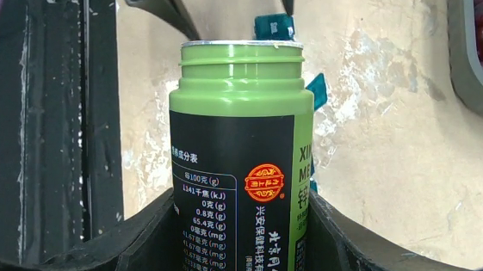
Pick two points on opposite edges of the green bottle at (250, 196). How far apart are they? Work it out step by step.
Actual size ≈ 4.5 cm
Edges: (174, 196), (308, 196)
Size in the image = 308 - 174 = 134 px
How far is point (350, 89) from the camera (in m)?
0.35
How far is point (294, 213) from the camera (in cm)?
11.0
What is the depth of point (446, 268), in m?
0.07
